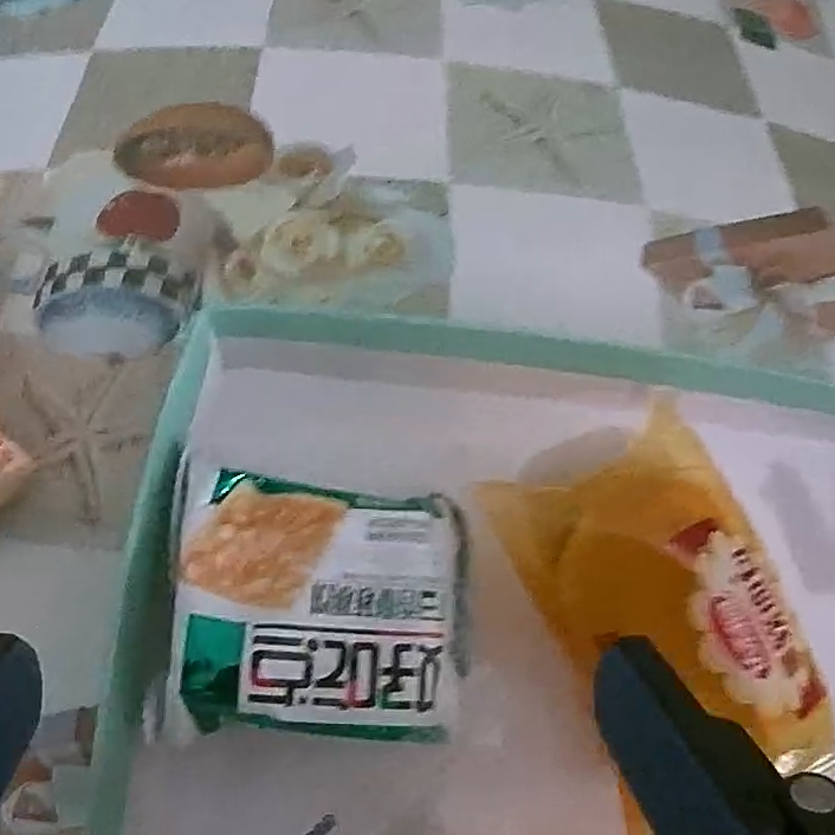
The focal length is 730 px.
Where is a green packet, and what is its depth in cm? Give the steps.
Pixel: (318, 603)
Endpoints: (174, 598), (462, 620)
Size in pixels = sqrt((462 - 174)^2 + (620 - 598)^2) = 289 px
True size: about 6.0 cm
Depth = focal length * true size / size in pixels = 730 * 6.0 / 289 = 15.2 cm
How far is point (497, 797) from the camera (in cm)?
15.7
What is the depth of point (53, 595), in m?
0.177
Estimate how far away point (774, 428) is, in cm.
18.1
